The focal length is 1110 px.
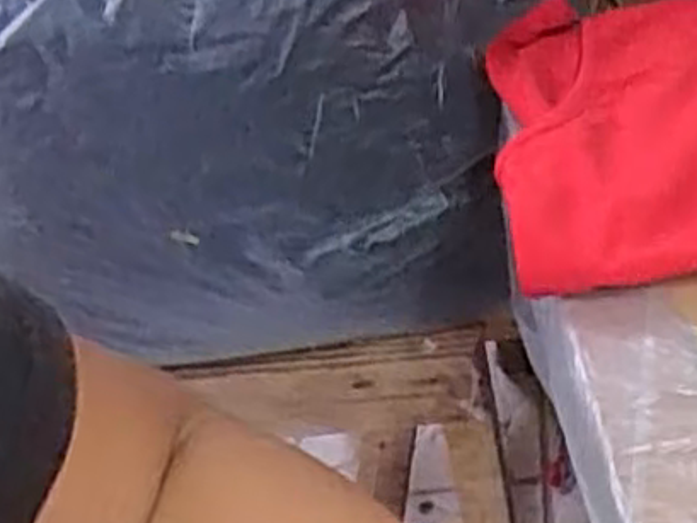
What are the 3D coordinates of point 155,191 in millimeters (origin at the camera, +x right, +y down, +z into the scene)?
(-111, -44, 722)

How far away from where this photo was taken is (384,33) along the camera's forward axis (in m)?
0.664

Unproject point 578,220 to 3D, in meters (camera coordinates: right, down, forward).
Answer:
(0.107, -0.019, 0.515)

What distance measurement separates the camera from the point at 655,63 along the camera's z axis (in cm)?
63.4

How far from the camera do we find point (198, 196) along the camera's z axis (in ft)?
2.359

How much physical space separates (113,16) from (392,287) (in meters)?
0.239

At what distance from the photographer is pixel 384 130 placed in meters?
0.700

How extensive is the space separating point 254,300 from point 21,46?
0.664 feet

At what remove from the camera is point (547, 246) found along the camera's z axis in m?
0.519

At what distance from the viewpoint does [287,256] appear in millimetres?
728

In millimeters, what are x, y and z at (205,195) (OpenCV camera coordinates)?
(-82, -41, 717)

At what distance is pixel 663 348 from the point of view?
0.465 meters

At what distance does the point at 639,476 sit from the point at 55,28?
43.5 centimetres

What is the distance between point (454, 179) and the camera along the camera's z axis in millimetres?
728

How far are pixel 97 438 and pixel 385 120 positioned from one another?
0.444 metres

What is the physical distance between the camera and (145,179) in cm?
71.8
